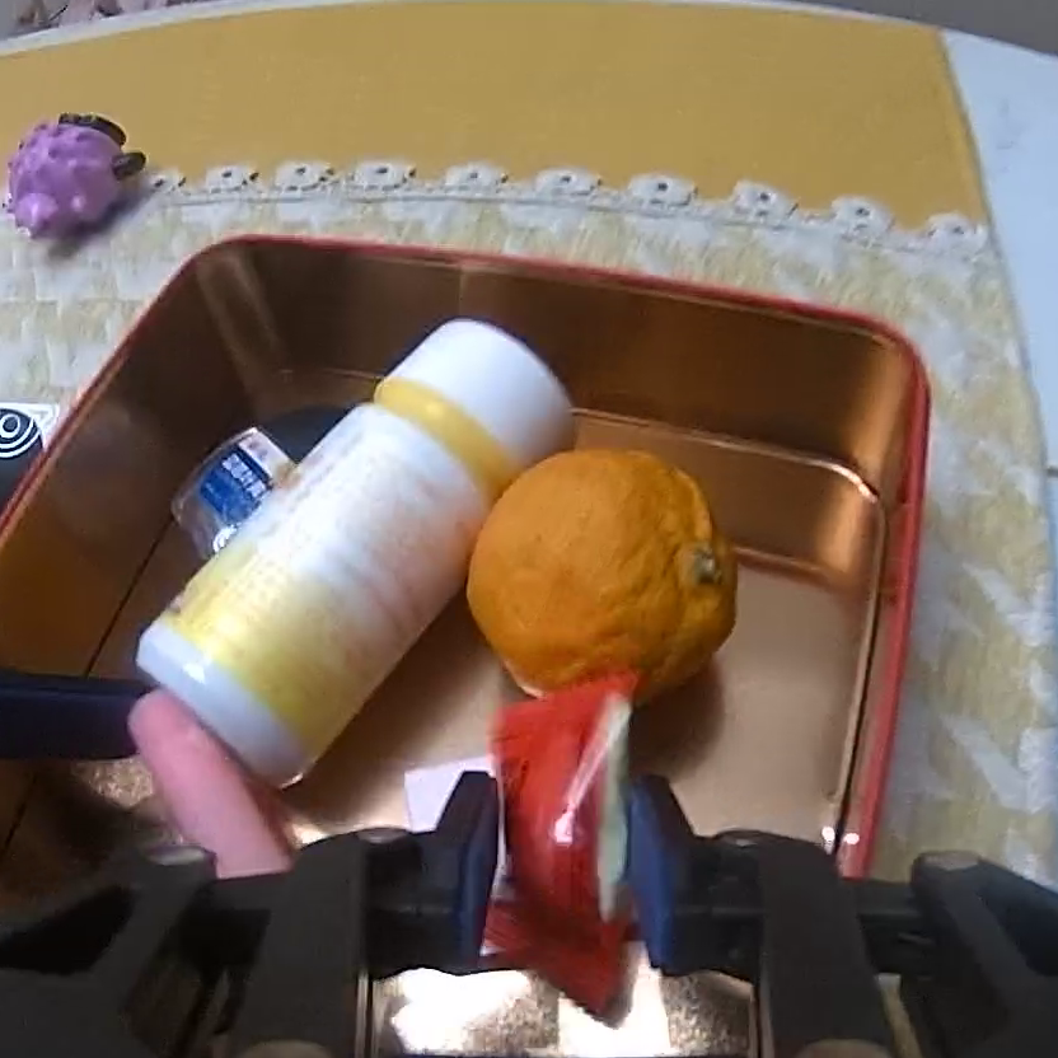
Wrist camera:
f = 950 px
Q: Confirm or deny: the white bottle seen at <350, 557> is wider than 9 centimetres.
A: no
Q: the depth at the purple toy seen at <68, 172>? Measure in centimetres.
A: roughly 31.3 centimetres
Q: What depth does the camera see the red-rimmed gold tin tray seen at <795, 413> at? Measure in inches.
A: roughly 8.7 inches
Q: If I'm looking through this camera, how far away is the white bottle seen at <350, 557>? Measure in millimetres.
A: roughly 185 millimetres
